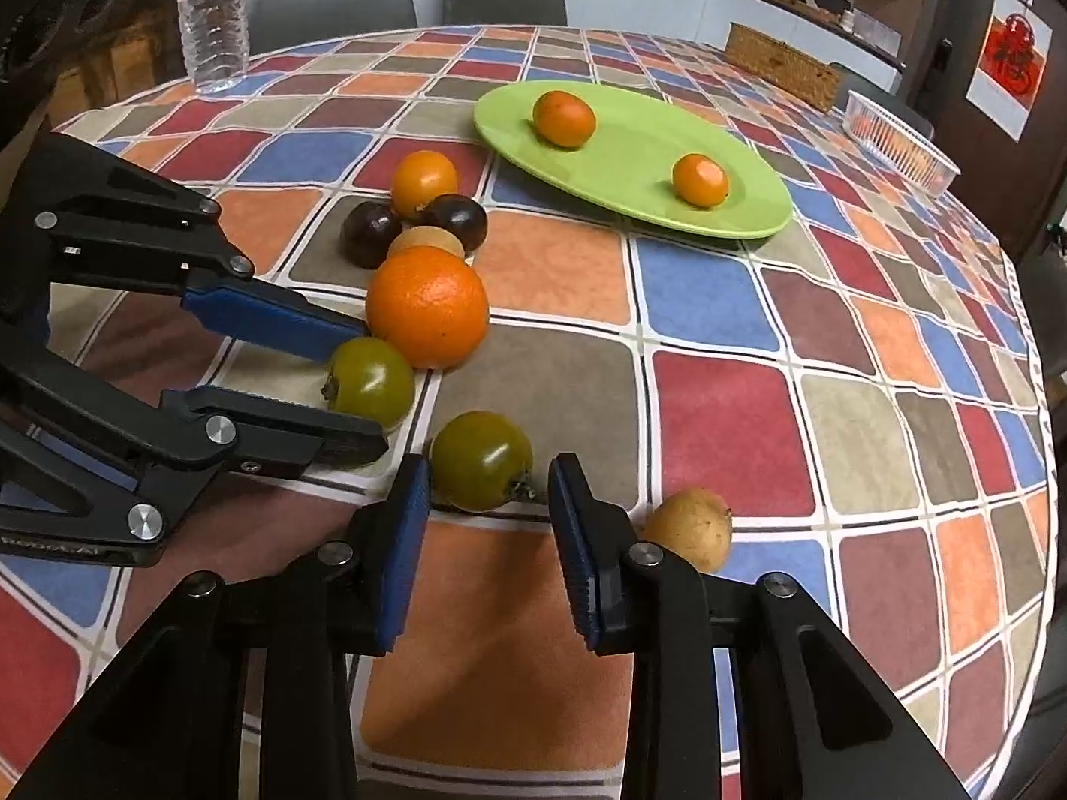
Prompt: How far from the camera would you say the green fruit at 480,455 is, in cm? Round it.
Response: 11cm.

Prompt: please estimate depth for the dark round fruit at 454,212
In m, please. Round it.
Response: 0.18m.

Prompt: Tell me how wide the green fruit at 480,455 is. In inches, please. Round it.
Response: 1in.

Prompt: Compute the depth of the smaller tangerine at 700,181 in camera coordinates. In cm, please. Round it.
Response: 23cm.

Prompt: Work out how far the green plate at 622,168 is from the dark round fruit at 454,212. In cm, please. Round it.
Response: 14cm.

